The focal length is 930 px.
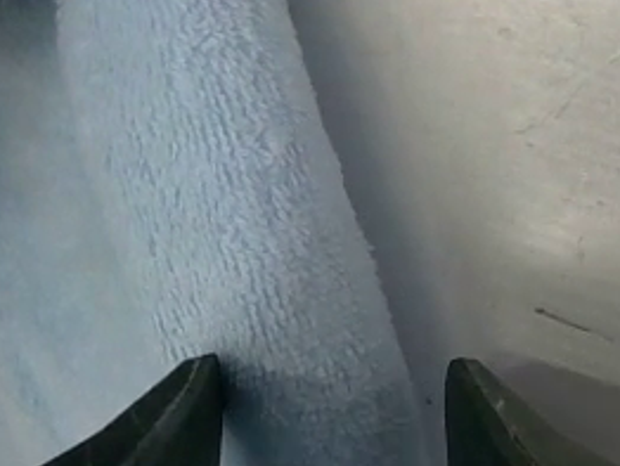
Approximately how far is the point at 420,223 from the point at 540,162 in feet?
0.085

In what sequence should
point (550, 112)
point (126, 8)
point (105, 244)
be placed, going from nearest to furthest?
point (550, 112) → point (126, 8) → point (105, 244)

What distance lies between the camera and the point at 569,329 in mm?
145

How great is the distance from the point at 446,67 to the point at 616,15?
1.20 inches

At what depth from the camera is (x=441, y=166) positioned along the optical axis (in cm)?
15.8

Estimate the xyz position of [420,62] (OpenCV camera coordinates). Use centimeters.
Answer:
(1.9, -2.9, 15.8)

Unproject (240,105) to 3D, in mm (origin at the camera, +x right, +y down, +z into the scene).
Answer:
(-11, -21, 154)

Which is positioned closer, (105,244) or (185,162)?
(185,162)

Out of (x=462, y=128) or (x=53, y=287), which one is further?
(x=53, y=287)

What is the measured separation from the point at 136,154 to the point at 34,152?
69mm

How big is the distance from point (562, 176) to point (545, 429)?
1.89 inches

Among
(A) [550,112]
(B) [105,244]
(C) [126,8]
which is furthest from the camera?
(B) [105,244]

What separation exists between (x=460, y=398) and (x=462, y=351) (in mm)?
28

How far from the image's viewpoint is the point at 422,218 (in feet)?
0.531

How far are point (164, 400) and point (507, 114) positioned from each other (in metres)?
0.070

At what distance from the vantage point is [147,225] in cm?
16.4

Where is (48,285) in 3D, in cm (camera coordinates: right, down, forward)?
(-6.4, 1.3, 23.2)

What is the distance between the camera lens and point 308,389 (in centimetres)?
14.8

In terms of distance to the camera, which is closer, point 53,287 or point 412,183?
point 412,183

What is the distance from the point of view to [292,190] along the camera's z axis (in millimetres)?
151

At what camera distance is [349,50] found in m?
0.169

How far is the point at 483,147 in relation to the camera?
0.498 feet

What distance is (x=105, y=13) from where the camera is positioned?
17.0cm
